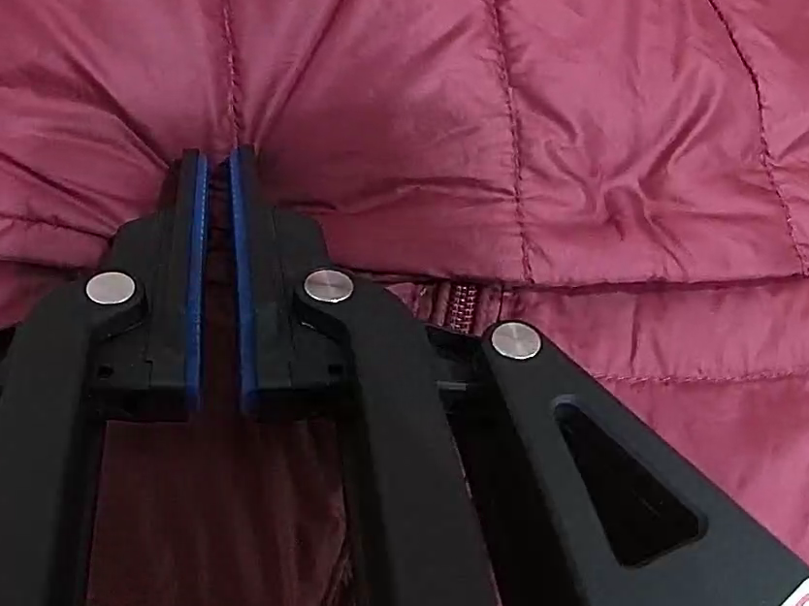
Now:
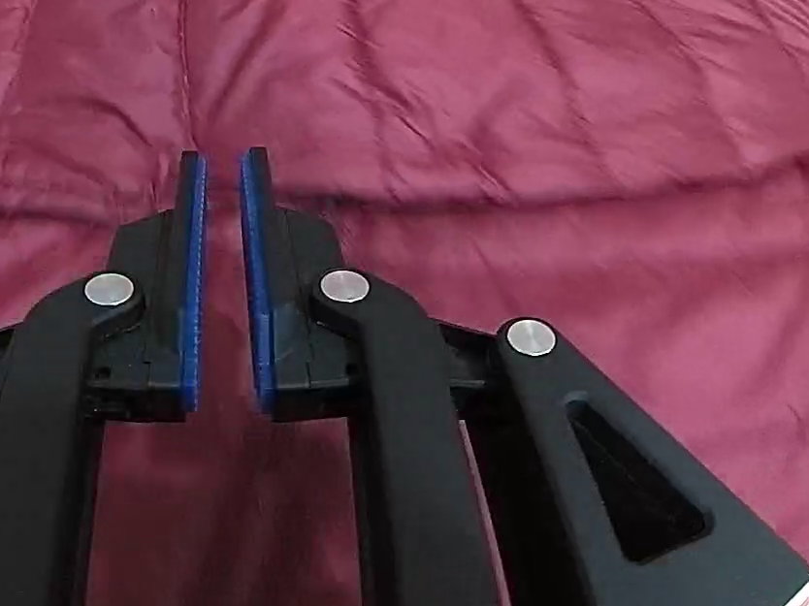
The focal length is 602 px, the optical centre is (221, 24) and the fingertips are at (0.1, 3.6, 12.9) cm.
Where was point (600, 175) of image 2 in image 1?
[785, 235]
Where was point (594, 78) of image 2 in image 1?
[780, 88]
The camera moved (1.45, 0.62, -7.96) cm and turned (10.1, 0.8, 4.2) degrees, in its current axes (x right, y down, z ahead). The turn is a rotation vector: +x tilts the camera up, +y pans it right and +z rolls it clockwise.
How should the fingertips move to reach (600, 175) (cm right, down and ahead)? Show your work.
In image 1: (785, 235)
Lens distortion: too large to triangulate
Estimated depth ≈ 15.4 cm
Right of the camera ≈ 11.7 cm
Down from the camera ≈ 4.6 cm
Offset = (right, down, depth) − fingertips = (11.7, 4.6, 15.4) − (0.1, 3.6, 12.9) = (11.6, 1.0, 2.5) cm
Between the fingers? no
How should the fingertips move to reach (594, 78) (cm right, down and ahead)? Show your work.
In image 1: (780, 88)
Lens distortion: too large to triangulate
Estimated depth ≈ 18.2 cm
Right of the camera ≈ 13.1 cm
Down from the camera ≈ 1.9 cm
Offset = (right, down, depth) − fingertips = (13.1, 1.9, 18.2) − (0.1, 3.6, 12.9) = (13.0, -1.7, 5.3) cm
Between the fingers? no
